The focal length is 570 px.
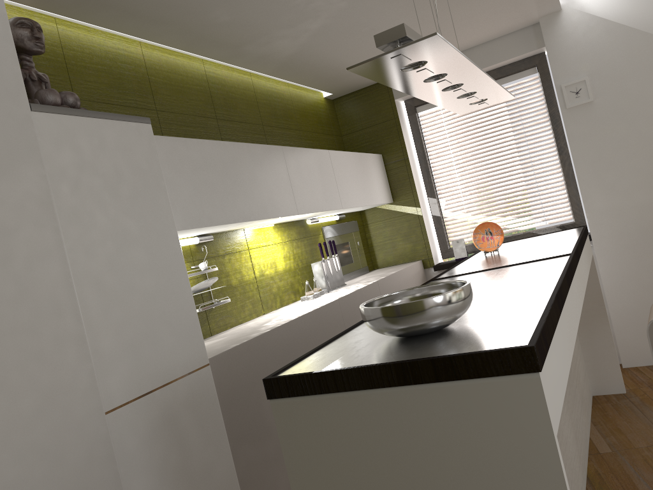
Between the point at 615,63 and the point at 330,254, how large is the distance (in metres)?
2.46

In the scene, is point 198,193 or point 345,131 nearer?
point 198,193

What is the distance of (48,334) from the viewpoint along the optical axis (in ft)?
5.55

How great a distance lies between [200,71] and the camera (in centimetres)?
344

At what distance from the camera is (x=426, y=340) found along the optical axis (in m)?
1.43

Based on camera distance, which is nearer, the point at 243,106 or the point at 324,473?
the point at 324,473

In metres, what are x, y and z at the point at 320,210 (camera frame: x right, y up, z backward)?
(-0.04, 0.23, -3.71)

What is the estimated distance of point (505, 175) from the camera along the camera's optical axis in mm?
4716

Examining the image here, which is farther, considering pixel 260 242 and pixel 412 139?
pixel 412 139

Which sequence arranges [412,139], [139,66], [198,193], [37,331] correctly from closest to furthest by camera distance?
[37,331] < [198,193] < [139,66] < [412,139]

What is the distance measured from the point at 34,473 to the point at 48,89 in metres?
1.35

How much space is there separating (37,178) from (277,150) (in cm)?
176

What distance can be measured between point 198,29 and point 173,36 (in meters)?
0.14

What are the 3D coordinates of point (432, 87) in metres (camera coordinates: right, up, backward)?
(0.47, 0.70, -2.50)

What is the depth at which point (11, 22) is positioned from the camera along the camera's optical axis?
84.9 inches

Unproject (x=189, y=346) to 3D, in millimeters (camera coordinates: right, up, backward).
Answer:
(-532, -396, -2201)

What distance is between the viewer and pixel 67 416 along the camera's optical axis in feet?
5.54

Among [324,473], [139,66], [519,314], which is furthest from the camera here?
[139,66]

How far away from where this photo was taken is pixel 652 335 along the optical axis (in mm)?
2616

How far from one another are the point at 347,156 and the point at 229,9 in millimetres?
1675

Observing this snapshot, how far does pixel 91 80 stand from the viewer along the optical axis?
2666mm

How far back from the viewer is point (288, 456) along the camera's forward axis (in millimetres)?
1413

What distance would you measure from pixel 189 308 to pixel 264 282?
133 centimetres
